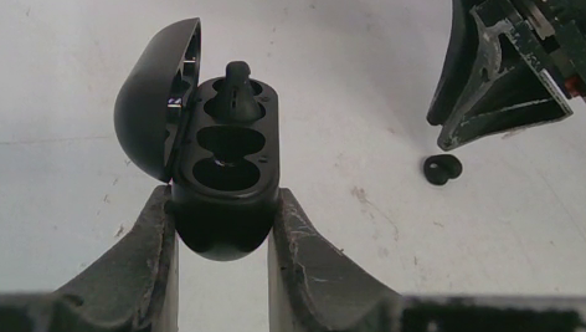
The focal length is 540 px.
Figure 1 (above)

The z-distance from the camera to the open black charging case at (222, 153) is 12.9 centimeters.
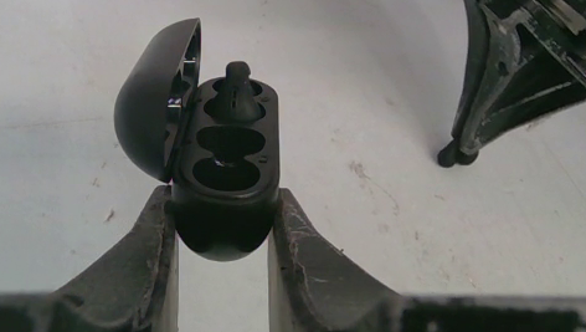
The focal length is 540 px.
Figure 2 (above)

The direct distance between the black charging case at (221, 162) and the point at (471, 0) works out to 21.5 centimeters.
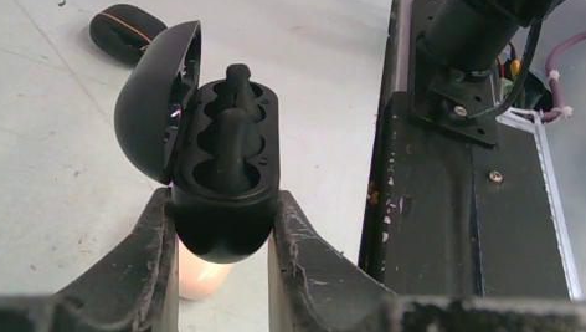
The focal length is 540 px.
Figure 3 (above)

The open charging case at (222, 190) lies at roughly 11.4 centimeters from the camera.
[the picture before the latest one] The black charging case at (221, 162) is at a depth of 12.1 centimeters.
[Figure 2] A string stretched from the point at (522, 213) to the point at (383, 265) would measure 12.0 centimeters.
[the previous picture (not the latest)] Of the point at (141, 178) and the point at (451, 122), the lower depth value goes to the point at (141, 178).
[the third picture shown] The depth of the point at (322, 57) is 43.5 centimeters.
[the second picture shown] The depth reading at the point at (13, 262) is 23.4 centimeters.
